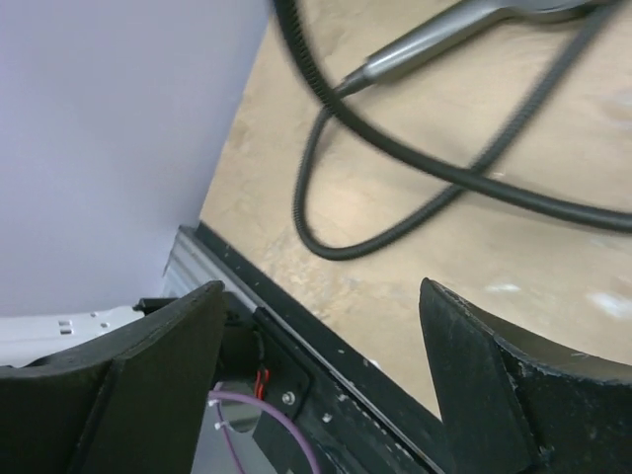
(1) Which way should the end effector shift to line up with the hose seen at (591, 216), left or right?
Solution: Right
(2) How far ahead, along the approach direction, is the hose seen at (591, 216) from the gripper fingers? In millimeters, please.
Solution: ~95mm
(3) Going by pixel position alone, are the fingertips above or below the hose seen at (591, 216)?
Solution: Below
